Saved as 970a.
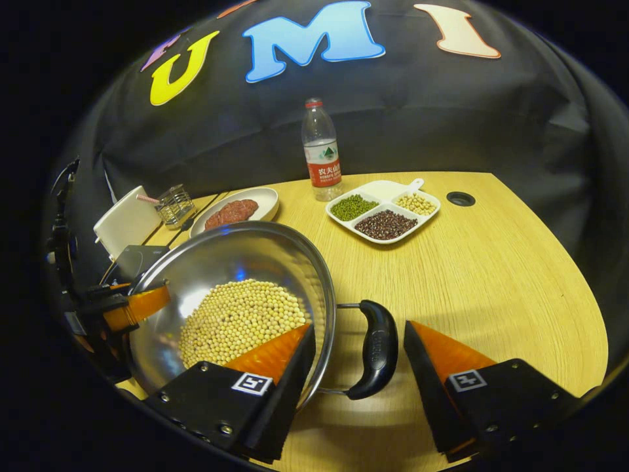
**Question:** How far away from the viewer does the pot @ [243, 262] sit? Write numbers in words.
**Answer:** Two hundred sixty-five millimetres.

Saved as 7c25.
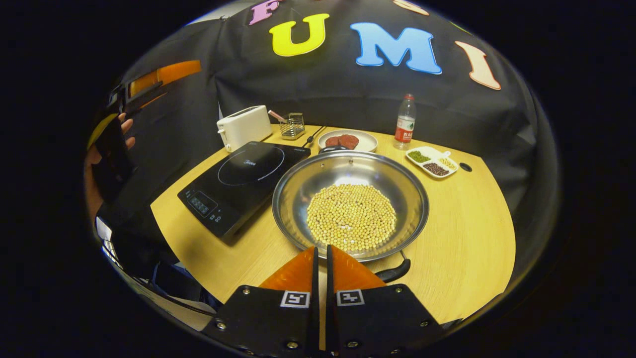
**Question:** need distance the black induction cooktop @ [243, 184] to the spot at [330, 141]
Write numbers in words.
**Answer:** Three hundred forty-five millimetres.

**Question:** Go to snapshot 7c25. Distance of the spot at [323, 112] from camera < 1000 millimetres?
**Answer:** Yes.

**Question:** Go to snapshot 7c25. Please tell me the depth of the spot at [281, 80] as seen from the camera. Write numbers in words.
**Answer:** Six hundred eleven millimetres.

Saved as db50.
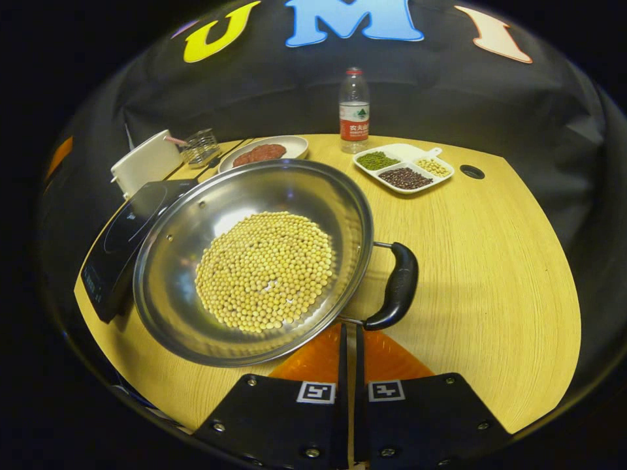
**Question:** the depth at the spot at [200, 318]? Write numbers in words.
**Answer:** One hundred eighty-four millimetres.

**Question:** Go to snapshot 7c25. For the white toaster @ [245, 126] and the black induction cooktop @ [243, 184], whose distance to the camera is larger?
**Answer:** The white toaster.

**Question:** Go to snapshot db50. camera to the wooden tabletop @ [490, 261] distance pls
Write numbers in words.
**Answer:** One hundred eighty-two millimetres.

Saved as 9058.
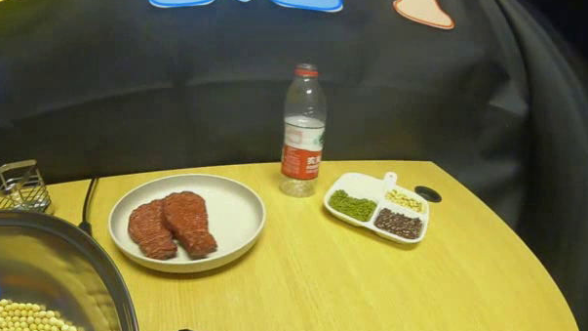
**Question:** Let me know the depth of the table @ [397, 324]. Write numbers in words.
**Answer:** Two hundred eighty millimetres.

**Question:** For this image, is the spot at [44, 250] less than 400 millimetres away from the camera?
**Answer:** Yes.

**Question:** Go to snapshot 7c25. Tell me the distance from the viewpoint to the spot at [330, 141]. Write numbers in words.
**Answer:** Five hundred thirty-eight millimetres.

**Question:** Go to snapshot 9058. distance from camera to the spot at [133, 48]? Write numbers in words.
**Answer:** Four hundred forty-three millimetres.

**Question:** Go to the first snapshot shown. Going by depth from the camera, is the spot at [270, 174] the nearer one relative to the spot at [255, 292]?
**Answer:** No.

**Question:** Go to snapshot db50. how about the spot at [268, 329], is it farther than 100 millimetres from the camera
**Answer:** Yes.

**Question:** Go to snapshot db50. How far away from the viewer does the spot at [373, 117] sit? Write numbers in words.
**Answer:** Four hundred thirty-four millimetres.

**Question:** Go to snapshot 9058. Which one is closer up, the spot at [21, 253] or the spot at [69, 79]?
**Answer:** The spot at [21, 253].

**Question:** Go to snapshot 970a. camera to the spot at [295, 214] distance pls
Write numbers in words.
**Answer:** Three hundred ninety-four millimetres.

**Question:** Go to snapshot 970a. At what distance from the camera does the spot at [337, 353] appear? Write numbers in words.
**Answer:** One hundred sixty-five millimetres.

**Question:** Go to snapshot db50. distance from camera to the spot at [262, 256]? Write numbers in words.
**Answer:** Two hundred thirty-four millimetres.

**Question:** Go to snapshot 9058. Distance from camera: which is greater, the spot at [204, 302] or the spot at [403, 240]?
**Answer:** The spot at [403, 240].

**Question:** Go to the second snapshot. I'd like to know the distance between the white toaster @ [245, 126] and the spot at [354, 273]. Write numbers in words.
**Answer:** Six hundred two millimetres.

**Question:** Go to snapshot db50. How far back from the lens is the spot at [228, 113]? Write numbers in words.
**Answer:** Five hundred thirty-two millimetres.

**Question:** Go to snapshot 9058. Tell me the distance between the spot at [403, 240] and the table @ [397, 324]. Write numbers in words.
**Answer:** One hundred forty millimetres.

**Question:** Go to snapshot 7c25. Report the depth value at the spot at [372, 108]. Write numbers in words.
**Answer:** Five hundred sixty-seven millimetres.

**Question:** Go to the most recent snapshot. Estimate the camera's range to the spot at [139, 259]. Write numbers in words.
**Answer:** Two hundred ninety millimetres.

